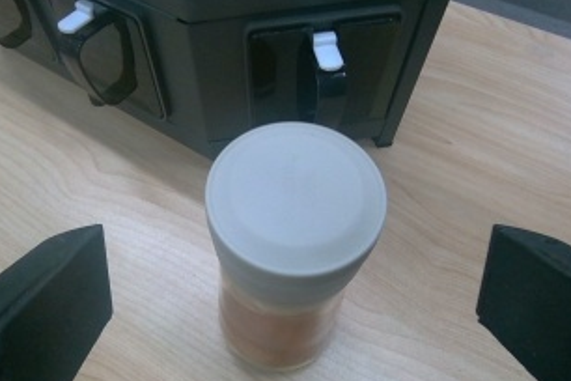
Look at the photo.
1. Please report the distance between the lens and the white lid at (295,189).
The white lid at (295,189) sits about 11.9 centimeters away.
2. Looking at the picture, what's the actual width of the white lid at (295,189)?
About 5.0 centimeters, judging by the image.
